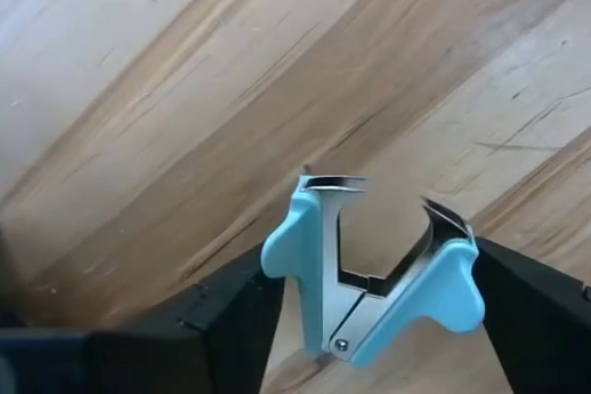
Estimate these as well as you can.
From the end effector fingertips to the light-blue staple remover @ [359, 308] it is 2.4 cm.
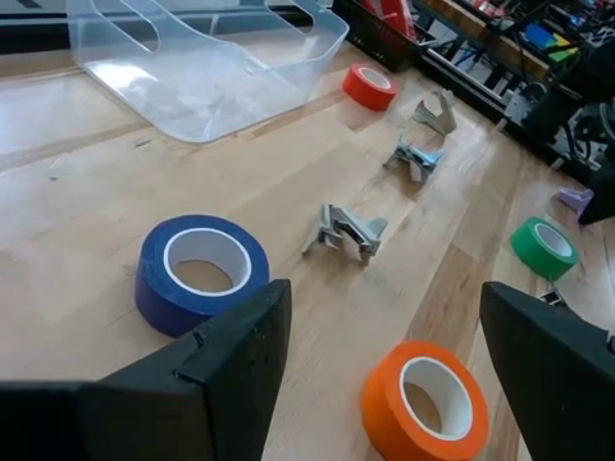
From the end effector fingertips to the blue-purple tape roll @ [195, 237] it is 14.3 cm.
